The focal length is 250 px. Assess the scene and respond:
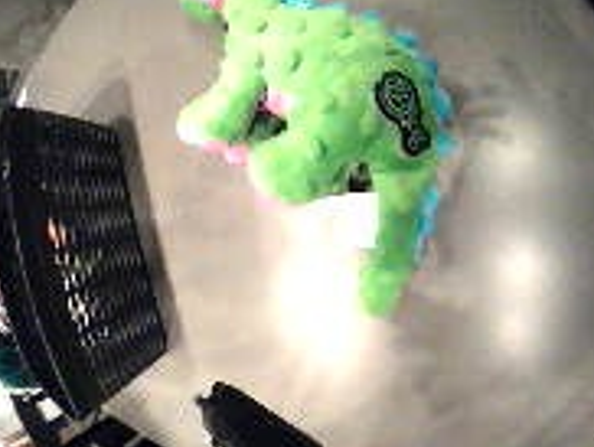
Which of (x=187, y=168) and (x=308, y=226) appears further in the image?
(x=187, y=168)

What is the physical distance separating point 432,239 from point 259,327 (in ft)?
0.517

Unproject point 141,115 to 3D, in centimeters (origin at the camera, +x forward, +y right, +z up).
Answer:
(23.8, -16.8, 13.3)

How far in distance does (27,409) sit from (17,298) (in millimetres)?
1100

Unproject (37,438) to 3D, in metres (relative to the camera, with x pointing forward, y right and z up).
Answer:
(0.322, -0.895, -0.778)

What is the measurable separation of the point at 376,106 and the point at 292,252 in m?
0.122

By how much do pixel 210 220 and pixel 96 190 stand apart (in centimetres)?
13.5

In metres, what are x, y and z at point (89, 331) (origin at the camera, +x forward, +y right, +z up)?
(0.162, -0.192, -0.099)

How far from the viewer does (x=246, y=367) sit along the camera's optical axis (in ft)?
0.713

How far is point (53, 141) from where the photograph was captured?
0.536 ft

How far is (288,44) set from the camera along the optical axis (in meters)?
0.112

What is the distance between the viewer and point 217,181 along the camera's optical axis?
213 millimetres

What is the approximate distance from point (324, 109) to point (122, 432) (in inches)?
39.78

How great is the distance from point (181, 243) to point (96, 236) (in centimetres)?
9.1

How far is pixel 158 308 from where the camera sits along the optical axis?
9.87 inches

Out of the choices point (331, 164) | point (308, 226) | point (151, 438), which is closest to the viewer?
point (331, 164)

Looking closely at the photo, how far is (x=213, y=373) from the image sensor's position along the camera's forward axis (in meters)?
0.232

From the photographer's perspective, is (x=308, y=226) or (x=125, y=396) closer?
(x=308, y=226)

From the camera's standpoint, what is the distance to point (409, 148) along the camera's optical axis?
0.392ft

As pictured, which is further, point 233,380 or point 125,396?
point 125,396

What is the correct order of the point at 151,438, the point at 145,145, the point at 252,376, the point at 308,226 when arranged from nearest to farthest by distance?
the point at 308,226
the point at 252,376
the point at 145,145
the point at 151,438

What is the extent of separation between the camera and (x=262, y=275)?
0.675ft

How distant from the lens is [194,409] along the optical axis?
25.0 centimetres
